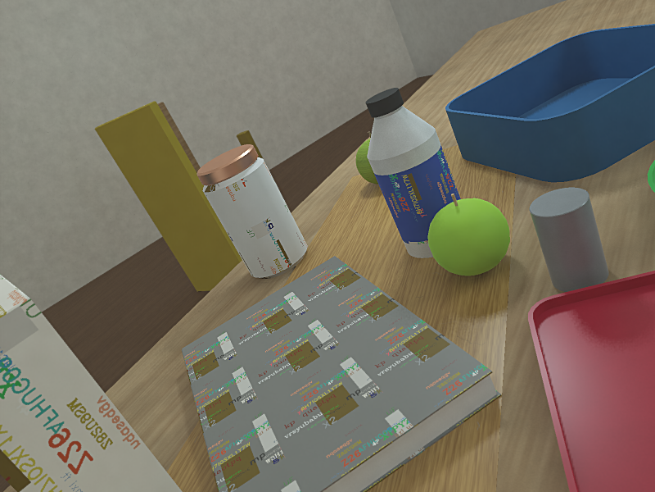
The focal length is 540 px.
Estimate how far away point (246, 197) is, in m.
0.559
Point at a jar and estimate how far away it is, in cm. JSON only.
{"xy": [253, 211], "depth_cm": 56.6}
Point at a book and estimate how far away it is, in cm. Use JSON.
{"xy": [327, 387], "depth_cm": 36.4}
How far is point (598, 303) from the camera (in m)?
0.347
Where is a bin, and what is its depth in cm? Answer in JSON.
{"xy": [558, 92], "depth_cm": 71.0}
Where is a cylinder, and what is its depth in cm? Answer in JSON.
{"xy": [569, 239], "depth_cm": 35.1}
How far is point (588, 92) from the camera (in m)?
0.673
